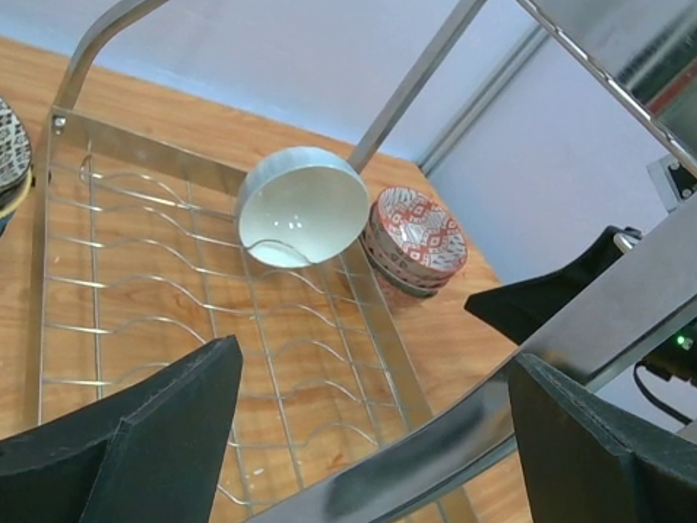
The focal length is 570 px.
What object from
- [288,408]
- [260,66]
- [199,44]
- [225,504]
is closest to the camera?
[225,504]

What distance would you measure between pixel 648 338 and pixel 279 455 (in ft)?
1.145

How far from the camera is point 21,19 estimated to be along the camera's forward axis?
2.012ft

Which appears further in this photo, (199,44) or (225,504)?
(199,44)

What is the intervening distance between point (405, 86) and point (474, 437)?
16.94 inches

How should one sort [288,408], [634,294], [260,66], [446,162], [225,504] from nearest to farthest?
[634,294] < [225,504] < [288,408] < [260,66] < [446,162]

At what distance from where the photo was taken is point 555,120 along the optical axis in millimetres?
942

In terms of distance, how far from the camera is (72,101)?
17.38 inches

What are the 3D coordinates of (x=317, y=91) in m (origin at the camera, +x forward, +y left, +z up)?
(0.869, 0.045, 0.254)

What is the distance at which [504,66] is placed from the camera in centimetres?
99.6

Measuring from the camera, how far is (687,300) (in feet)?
0.422

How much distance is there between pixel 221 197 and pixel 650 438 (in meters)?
0.572

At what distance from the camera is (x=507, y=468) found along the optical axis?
23.10 inches

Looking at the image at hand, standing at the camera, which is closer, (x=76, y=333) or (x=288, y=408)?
(x=76, y=333)

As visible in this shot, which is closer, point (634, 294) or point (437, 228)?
point (634, 294)

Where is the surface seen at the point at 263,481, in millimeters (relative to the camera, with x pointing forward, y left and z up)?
(405, 61, -158)

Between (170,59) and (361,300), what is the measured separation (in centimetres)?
38.4

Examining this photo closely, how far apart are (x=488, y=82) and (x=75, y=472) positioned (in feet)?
3.423

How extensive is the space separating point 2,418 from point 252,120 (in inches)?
21.21

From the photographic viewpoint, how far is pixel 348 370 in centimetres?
54.7

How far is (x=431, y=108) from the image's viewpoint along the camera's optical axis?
1016mm

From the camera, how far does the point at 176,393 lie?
0.105 metres

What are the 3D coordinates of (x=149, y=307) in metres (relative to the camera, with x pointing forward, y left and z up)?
(0.458, 0.157, -0.037)
